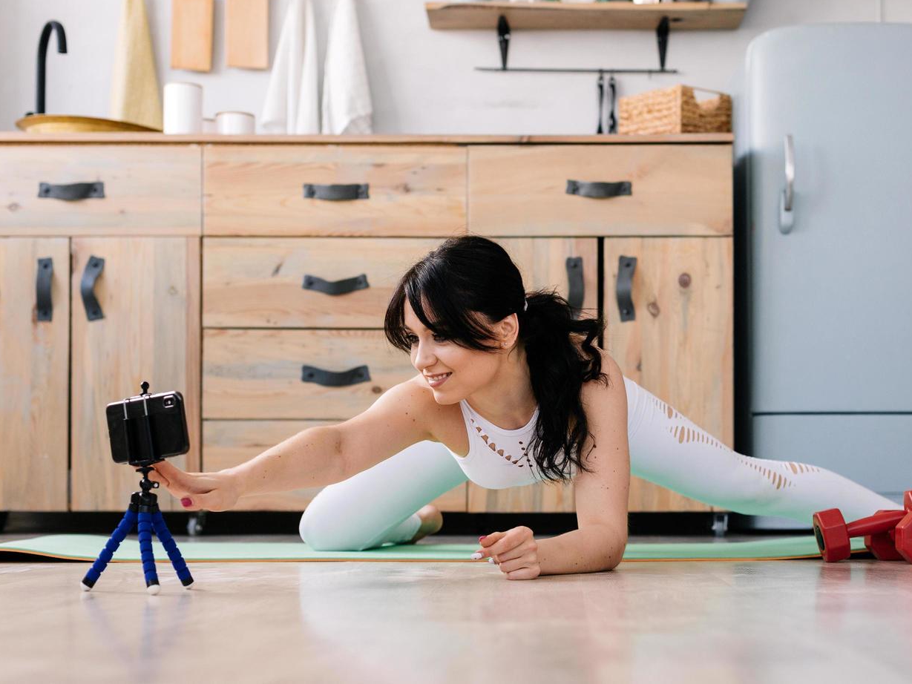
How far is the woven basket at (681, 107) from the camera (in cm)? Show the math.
Edge pixels: (617, 110), (732, 110)
True size ≈ 33.4 cm
Size in pixels = 732 − 617 = 115 px
Focal length ≈ 1030 px
Depth = focal length × true size / size in pixels = 1030 × 33.4 / 115 = 299.1 cm
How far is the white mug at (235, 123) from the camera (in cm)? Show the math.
Edge pixels: (214, 123), (255, 123)
True size ≈ 12.0 cm
Size in pixels = 255 − 214 = 41 px
Depth = focal length × true size / size in pixels = 1030 × 12.0 / 41 = 301.5 cm
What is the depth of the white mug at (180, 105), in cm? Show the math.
Edge pixels: (182, 81), (182, 134)
True size ≈ 15.3 cm
Size in pixels = 134 − 81 = 53 px
Depth = focal length × true size / size in pixels = 1030 × 15.3 / 53 = 297.3 cm
